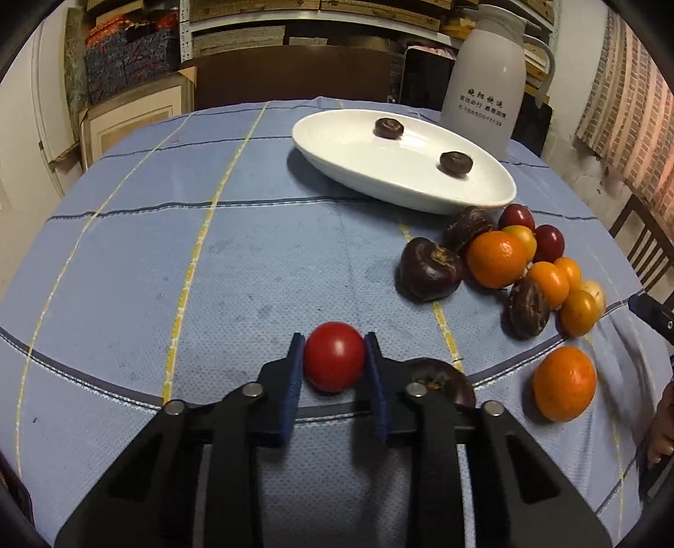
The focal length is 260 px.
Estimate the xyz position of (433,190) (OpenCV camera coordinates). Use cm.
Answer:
(10.1, -8.7, 23.6)

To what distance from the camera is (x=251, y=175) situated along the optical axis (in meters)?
0.239

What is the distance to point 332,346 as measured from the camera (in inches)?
4.25

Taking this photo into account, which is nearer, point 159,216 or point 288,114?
point 159,216

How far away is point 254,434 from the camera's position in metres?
0.063

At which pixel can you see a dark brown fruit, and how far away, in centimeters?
(442, 377), 9.8 centimeters

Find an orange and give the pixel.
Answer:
(565, 384)

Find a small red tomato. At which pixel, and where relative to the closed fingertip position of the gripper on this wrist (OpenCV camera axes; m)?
(334, 356), offset (0.001, -0.001, -0.024)

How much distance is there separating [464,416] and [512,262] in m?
0.119

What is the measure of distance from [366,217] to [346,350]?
0.126 m

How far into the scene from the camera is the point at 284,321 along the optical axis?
140mm

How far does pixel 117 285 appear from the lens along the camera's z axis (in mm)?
142

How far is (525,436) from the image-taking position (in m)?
0.049

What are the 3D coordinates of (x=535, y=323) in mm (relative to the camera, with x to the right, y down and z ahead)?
(131, 30, 129)

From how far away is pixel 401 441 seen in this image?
64 millimetres

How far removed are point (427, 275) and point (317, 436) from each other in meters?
0.105

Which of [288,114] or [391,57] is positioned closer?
[288,114]

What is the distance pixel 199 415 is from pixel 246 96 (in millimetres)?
1144

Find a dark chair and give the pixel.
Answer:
(644, 249)

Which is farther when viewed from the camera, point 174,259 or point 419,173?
point 419,173

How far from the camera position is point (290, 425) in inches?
2.91

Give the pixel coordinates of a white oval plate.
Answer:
(358,168)
